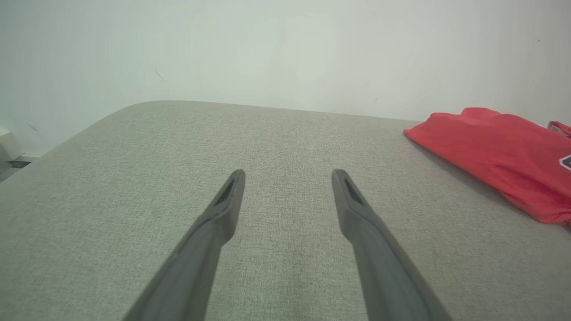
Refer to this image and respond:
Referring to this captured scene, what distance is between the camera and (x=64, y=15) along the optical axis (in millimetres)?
479

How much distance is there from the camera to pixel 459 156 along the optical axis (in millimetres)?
275

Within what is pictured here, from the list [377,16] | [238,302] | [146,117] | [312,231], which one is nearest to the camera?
[238,302]

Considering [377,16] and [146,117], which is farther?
[377,16]

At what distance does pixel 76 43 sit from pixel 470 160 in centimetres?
86.3

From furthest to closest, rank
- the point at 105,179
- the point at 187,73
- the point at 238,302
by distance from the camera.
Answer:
the point at 187,73, the point at 105,179, the point at 238,302

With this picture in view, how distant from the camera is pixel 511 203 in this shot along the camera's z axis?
0.24 meters

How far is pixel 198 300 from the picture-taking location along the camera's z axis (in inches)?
2.47

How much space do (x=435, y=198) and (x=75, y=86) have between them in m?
0.86

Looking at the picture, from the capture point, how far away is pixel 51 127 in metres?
0.63

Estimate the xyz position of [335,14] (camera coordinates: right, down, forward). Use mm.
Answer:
(117, -362, 487)

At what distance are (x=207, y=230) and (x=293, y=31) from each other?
0.56 meters

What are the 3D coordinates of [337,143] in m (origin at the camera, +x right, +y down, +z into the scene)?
(0.079, -0.041, 0.325)

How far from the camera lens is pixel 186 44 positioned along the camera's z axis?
0.52 m

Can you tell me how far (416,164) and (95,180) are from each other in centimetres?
40.4

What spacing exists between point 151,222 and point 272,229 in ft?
0.38

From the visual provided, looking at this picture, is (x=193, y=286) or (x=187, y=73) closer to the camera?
(x=193, y=286)

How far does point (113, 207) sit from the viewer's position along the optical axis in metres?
0.21

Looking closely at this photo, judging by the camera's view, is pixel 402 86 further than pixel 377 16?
Yes

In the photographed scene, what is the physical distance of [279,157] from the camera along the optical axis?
0.937 feet

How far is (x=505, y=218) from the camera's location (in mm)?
228

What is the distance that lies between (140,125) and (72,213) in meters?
0.19

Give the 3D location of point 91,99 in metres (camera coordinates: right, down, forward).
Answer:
(-0.548, -0.202, 0.586)
